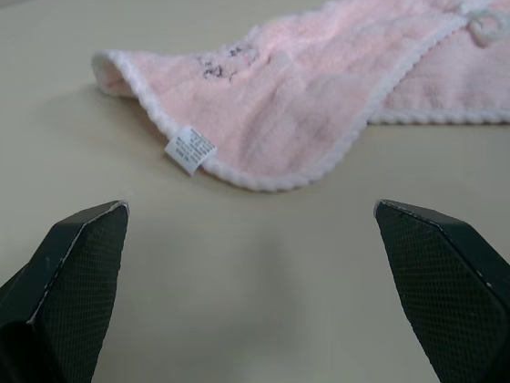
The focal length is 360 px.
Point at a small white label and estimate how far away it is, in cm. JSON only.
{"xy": [188, 148], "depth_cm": 21.5}
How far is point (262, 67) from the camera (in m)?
0.26
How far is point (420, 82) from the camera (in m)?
0.24
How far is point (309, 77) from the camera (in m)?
0.26
